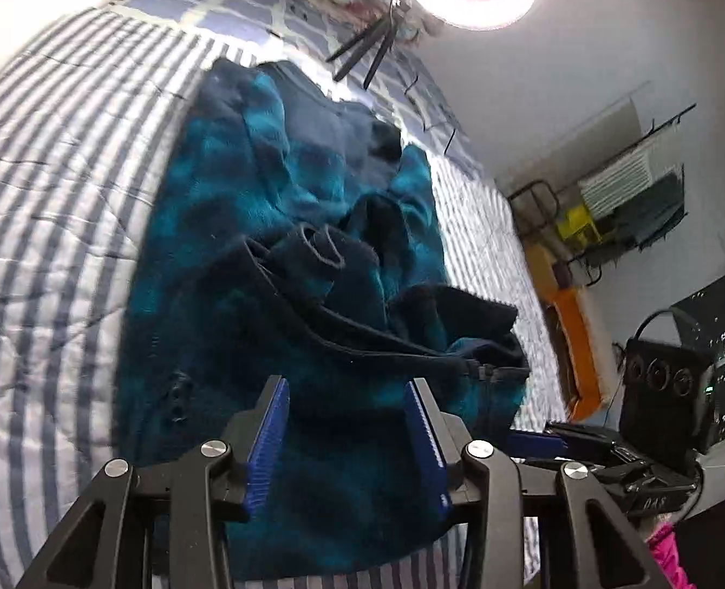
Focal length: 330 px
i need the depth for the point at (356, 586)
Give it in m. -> 0.176
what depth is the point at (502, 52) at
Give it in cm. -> 129.8
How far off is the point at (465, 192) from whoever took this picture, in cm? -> 63.9
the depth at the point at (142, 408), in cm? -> 13.2
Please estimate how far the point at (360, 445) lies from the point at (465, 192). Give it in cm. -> 60.2
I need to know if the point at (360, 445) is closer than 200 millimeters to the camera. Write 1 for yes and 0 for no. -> 1
